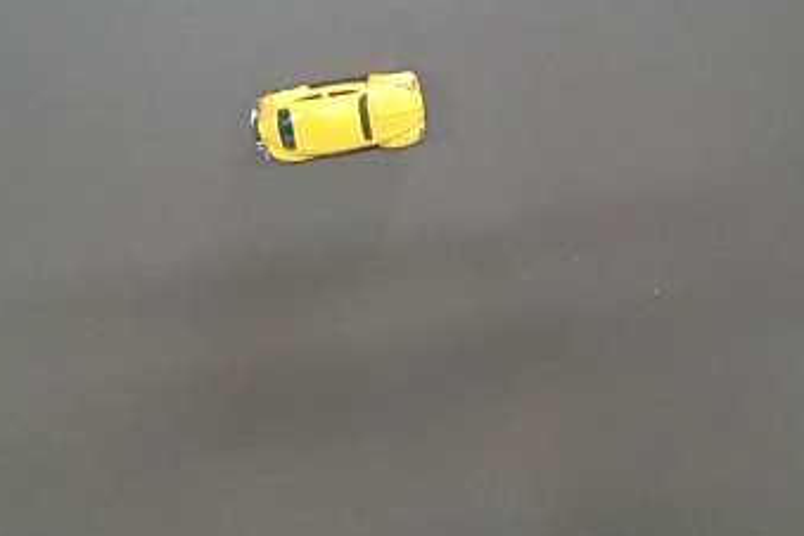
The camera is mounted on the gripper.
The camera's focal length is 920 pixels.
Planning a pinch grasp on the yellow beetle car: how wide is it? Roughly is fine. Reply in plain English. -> The span of the yellow beetle car from edge to edge is 0.04m.
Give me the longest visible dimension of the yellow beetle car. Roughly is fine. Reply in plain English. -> The estimate for the length of the yellow beetle car is 0.11m.
